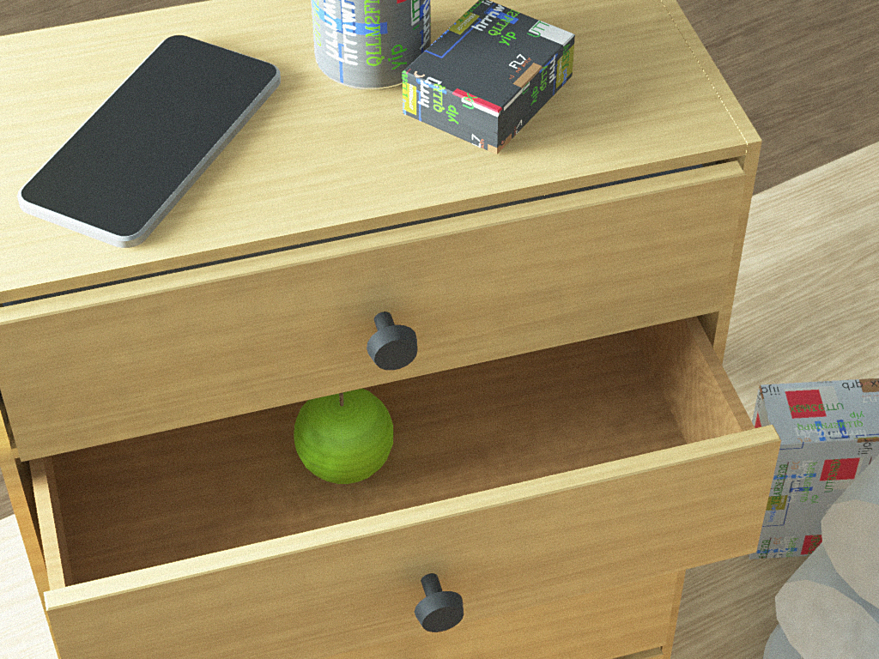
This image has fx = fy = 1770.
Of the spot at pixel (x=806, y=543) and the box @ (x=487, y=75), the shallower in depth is the box @ (x=487, y=75).
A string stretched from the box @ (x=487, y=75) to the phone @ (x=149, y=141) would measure 7.3in.
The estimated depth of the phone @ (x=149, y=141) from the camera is 37.4in.
